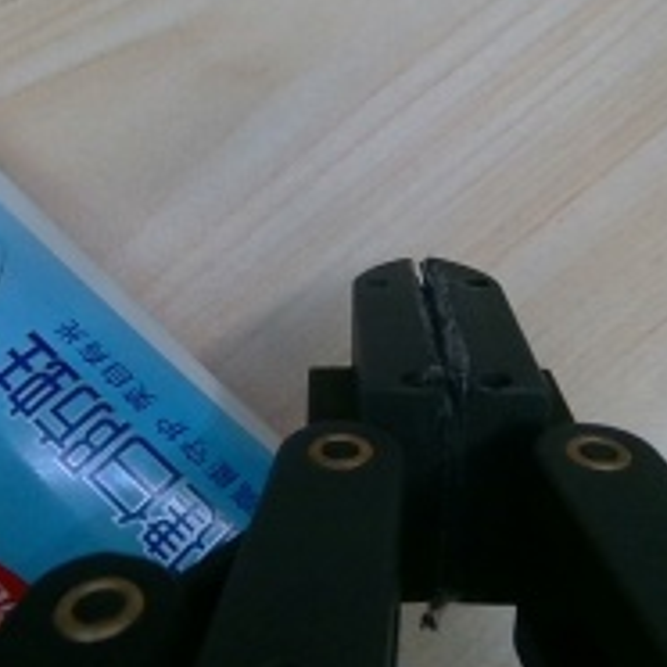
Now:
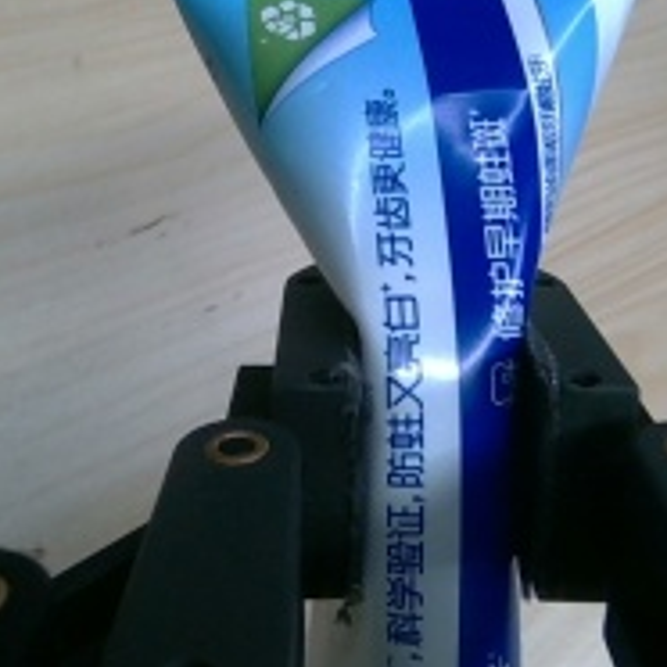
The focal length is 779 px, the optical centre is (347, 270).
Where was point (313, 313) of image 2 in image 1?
on the gripper
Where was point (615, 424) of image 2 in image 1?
on the gripper
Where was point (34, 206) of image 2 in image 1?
out of view
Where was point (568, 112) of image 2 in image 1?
moved
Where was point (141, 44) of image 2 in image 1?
out of view
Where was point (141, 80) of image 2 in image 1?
out of view
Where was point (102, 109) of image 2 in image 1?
out of view
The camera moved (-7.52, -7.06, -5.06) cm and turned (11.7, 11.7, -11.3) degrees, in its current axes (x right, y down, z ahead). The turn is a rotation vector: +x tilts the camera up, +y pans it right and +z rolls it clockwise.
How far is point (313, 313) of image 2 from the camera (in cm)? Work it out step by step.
In image 1: it moves with the camera, so can't triangulate
Depth: about 9.2 cm
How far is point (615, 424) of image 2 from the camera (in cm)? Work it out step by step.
In image 1: it moves with the camera, so can't triangulate
Depth: about 7.6 cm
